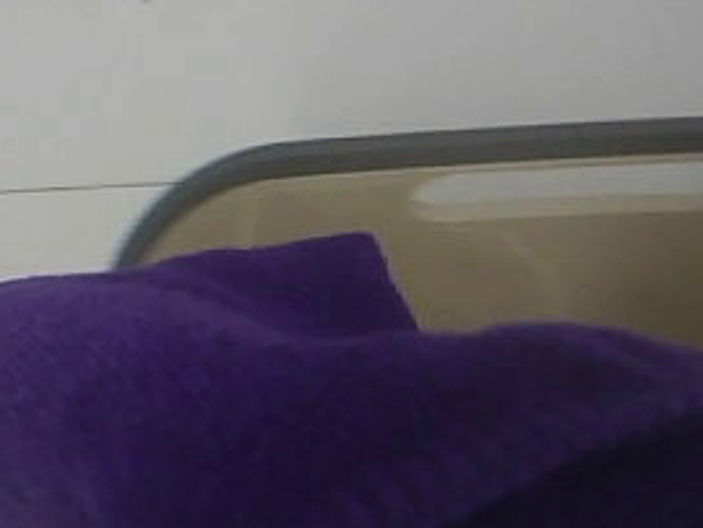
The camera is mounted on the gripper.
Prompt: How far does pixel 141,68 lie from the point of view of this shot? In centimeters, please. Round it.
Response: 57

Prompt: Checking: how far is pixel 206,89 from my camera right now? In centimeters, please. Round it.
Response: 57

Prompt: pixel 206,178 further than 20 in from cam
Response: nope

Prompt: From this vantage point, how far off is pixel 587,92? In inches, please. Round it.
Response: 23

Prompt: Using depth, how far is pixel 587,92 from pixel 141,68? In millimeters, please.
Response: 193

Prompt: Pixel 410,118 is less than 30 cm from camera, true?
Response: nope

